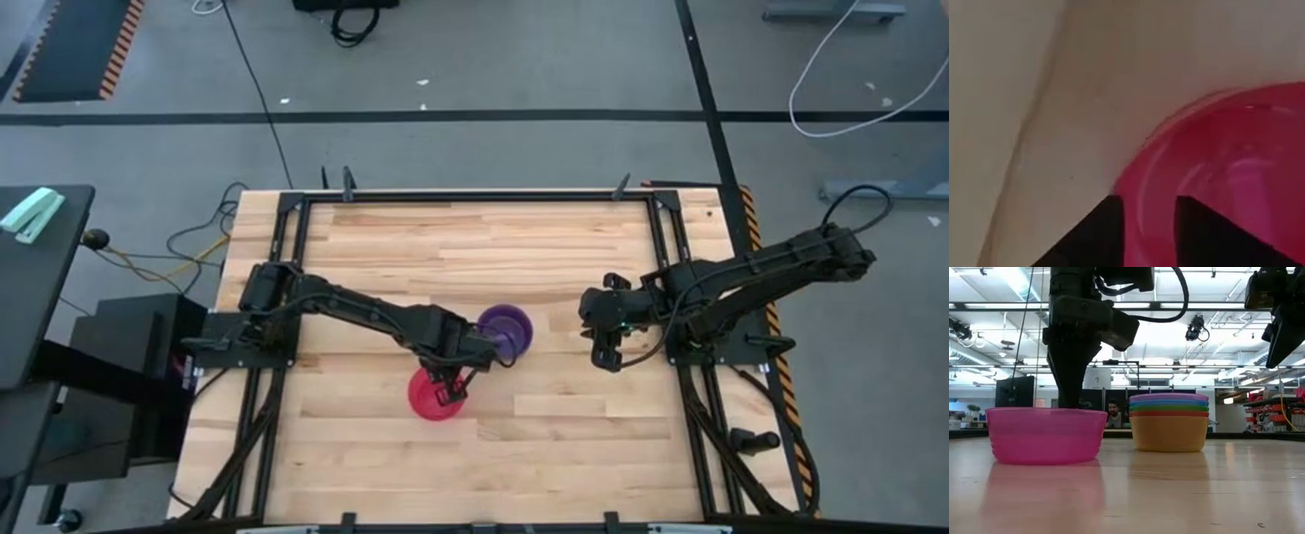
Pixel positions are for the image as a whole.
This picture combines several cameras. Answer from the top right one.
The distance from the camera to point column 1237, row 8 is 5.5 inches.
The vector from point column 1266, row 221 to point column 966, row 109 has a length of 4.6 inches.
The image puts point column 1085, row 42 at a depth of 5.7 inches.
